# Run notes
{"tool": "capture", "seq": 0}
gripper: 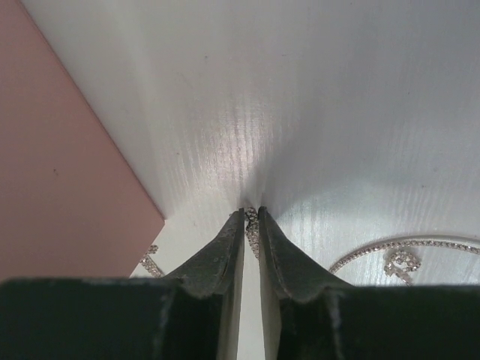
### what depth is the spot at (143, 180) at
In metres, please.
0.159 metres

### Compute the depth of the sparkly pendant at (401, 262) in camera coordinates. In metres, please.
0.139 metres

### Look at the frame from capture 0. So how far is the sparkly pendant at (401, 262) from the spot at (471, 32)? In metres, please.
0.094 metres

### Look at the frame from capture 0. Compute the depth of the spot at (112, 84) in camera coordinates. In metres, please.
0.131 metres

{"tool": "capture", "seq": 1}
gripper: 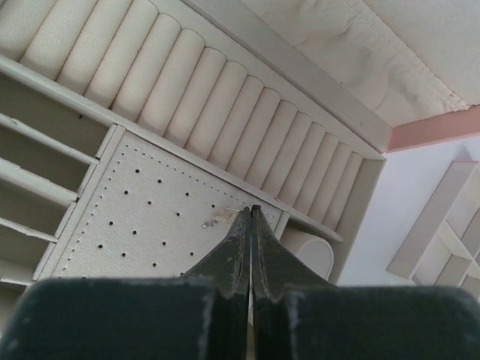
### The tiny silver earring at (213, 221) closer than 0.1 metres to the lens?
no

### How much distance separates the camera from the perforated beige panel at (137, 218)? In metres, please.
0.164 metres

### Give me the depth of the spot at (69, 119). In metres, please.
0.176 metres

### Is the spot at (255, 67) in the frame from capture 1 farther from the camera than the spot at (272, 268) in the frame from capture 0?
yes

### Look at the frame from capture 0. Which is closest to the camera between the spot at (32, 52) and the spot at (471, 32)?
the spot at (471, 32)

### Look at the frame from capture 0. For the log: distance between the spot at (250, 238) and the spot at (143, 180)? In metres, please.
0.059 metres

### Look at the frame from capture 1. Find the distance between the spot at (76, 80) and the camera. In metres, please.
0.155 metres

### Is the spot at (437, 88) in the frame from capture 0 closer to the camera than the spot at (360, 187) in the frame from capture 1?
yes

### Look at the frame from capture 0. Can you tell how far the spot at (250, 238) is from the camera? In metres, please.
0.160 metres

